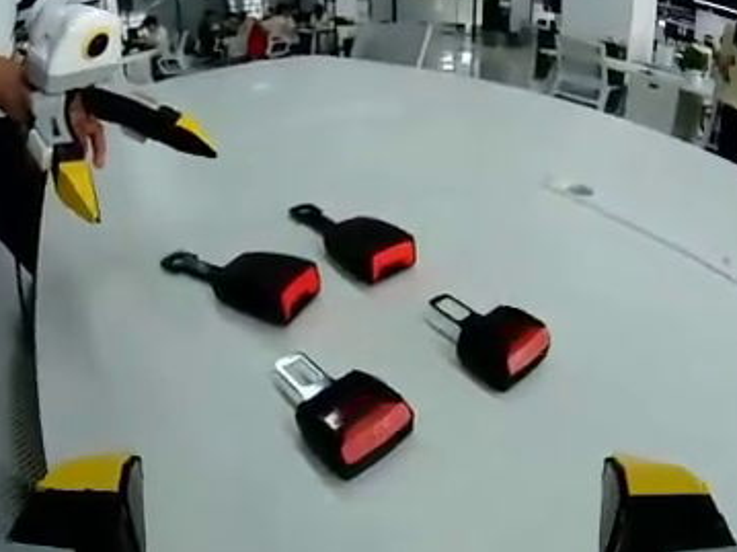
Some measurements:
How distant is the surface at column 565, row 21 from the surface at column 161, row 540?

220.6 inches

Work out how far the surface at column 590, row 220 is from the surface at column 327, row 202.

11.8 inches

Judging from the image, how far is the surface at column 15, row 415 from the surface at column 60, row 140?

8.2 inches

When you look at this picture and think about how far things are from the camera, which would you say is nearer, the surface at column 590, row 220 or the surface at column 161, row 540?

the surface at column 161, row 540

